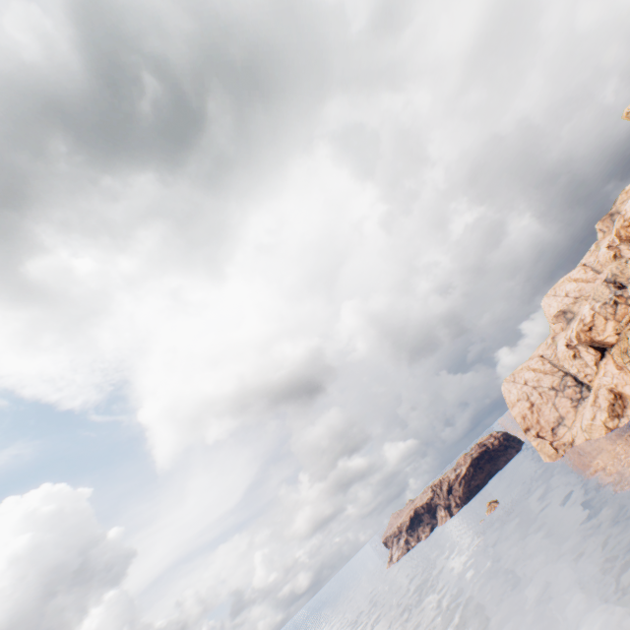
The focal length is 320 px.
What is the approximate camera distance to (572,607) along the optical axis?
157 ft

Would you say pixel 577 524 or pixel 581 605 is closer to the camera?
pixel 581 605

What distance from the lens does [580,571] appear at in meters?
53.1

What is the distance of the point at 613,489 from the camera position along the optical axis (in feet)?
214

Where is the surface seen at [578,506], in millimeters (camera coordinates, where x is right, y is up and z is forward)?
(59038, -42927, 70625)

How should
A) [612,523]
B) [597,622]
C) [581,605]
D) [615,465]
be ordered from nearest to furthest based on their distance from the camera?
[597,622]
[581,605]
[612,523]
[615,465]

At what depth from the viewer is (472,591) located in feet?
253

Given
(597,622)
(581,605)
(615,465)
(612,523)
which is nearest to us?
(597,622)

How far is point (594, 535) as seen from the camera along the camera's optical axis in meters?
58.1

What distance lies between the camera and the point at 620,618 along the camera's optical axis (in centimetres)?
4012

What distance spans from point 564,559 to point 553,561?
3005 mm

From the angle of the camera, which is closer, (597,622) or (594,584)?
(597,622)

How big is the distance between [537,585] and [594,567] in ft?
41.5

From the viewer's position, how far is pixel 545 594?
181 ft

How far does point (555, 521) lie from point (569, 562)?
19.1m

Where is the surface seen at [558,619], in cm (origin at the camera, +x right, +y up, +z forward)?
(3712, -4642, 4800)

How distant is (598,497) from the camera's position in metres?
67.0

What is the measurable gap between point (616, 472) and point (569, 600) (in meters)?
35.4

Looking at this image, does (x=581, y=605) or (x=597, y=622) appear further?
(x=581, y=605)

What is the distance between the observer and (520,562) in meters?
70.3

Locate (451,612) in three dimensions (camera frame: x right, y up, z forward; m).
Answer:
(33.00, -72.08, 76.25)

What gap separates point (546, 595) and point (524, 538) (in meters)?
26.9

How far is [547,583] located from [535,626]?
30.8 feet
